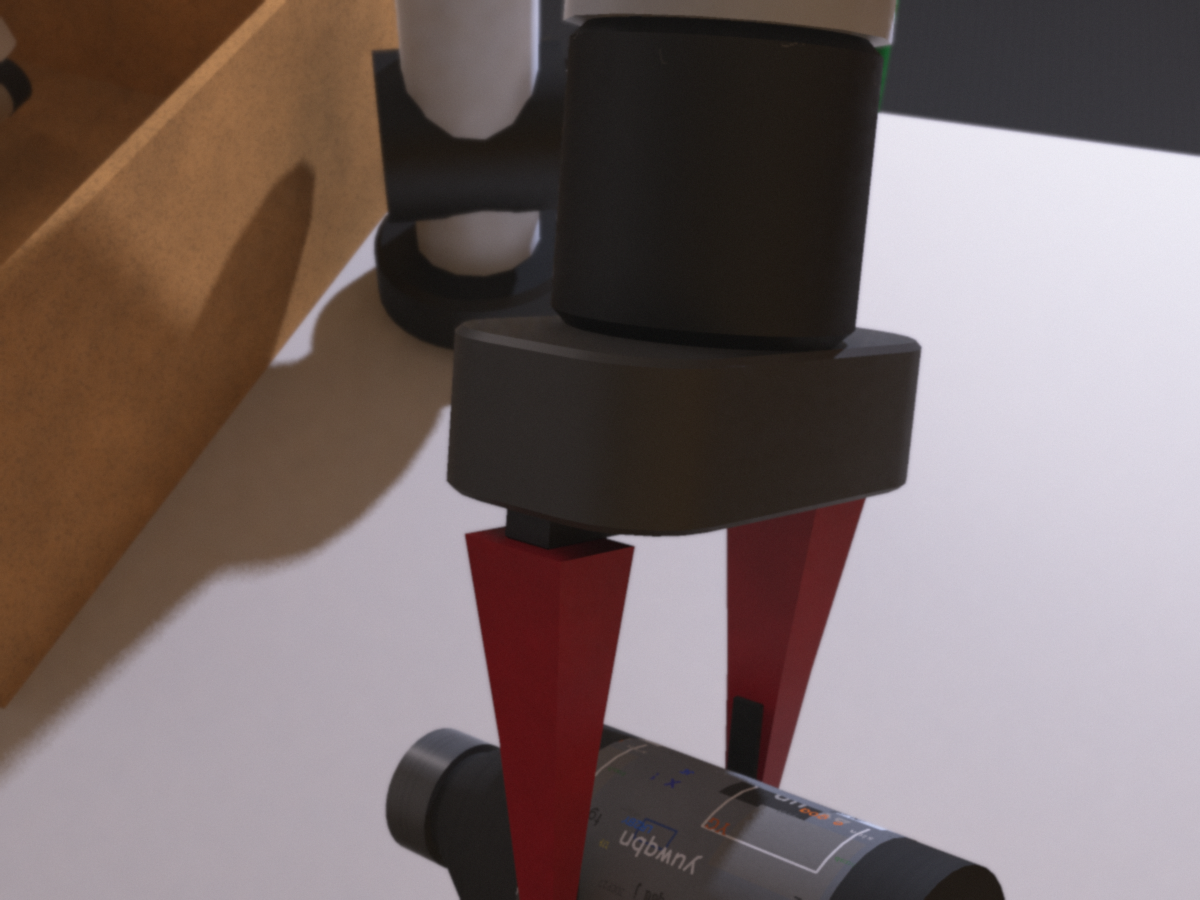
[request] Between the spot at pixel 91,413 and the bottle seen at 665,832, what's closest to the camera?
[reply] the bottle seen at 665,832
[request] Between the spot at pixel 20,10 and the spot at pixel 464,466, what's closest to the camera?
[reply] the spot at pixel 464,466
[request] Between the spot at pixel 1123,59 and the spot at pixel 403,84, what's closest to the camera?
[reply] the spot at pixel 403,84
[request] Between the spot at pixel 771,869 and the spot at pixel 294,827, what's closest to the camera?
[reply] the spot at pixel 771,869
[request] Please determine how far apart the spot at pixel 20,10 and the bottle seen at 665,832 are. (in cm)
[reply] 79.2 cm
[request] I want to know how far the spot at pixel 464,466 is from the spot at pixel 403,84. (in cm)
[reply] 46.8 cm
